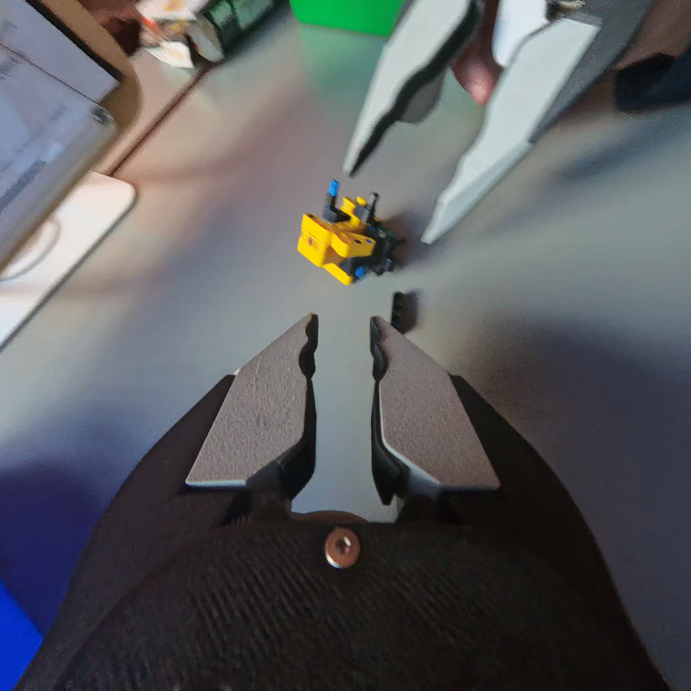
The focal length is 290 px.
> Tell me which of the surface at (292,362) and the surface at (251,356) is more distant from the lens.
the surface at (251,356)
> Which lies at a shorter distance from the camera: the surface at (622,160) or the surface at (189,597)?
the surface at (189,597)
> Need depth of the surface at (659,432) from the camera.
approximately 5.7 inches
> How far does the camera sit from the surface at (594,500)?
approximately 5.5 inches
> Camera distance of the surface at (66,41)?
approximately 8.7 inches
> If you measured straight from the surface at (66,41) to the surface at (659,432) with a ruler, what would you get?
approximately 18.4 inches
